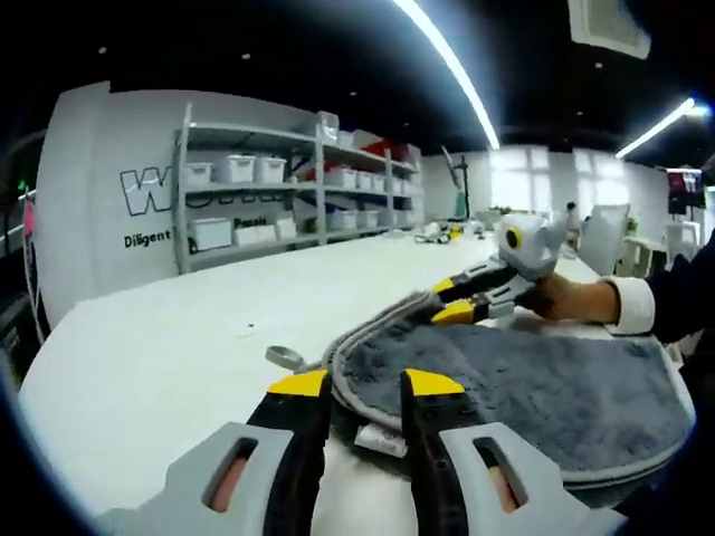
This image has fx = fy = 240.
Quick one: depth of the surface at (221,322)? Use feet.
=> Estimated at 1.0 ft.
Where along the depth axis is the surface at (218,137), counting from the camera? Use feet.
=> Depth: 5.8 ft.
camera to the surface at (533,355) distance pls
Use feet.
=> I'd say 0.5 ft.
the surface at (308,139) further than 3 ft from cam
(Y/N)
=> Y
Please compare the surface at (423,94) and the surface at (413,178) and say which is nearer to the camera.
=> Looks like the surface at (423,94).
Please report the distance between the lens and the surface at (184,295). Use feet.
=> 1.5 ft, roughly.
